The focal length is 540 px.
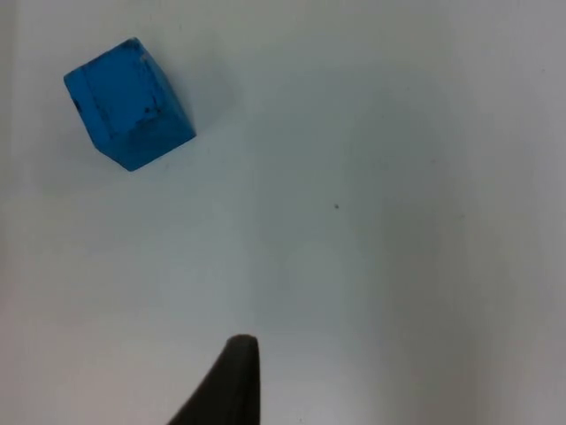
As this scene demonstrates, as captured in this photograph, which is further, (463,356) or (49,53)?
(49,53)

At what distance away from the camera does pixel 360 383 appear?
0.308 m

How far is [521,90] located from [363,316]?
0.164m

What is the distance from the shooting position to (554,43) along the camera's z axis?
327mm

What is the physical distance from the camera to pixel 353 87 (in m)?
0.340

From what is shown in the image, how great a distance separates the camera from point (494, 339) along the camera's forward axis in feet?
0.992

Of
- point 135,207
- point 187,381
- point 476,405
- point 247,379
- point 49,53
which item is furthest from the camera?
point 49,53

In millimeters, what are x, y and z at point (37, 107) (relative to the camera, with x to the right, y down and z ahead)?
(-164, -81, 366)

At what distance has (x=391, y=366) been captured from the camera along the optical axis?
12.09 inches

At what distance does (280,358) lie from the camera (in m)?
0.316

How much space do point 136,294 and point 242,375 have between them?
0.255 metres

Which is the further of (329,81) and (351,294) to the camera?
(329,81)

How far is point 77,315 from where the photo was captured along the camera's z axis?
33.7 cm

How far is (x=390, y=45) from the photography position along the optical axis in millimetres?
341

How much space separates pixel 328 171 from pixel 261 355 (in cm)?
11.8

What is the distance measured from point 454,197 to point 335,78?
0.344 feet

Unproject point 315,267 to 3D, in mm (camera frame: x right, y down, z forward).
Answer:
(20, 24, 323)

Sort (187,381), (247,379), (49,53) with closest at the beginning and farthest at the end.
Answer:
1. (247,379)
2. (187,381)
3. (49,53)

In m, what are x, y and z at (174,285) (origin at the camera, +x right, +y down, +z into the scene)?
(-0.066, 0.035, 0.332)

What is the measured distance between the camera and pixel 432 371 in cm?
30.4

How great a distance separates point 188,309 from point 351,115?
15.6 centimetres

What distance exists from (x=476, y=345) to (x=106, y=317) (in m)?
0.219

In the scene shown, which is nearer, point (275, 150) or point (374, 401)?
point (374, 401)
